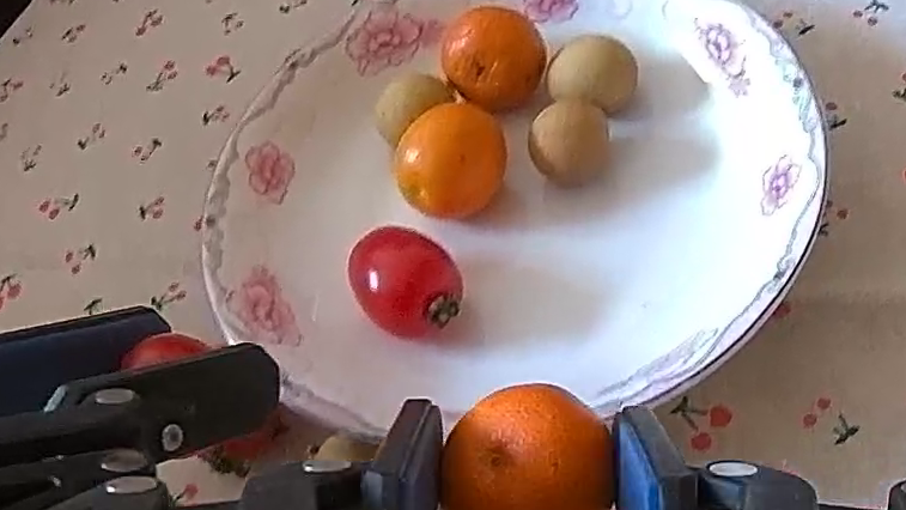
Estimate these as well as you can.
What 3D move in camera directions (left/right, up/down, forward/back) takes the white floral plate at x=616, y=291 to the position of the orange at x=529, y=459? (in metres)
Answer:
left 0.026 metres / down 0.014 metres / back 0.124 metres
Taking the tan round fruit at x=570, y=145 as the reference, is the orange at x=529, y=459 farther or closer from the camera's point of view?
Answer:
closer
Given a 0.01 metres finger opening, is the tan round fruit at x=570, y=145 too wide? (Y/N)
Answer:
Y
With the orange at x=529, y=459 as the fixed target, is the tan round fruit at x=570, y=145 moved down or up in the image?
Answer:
down
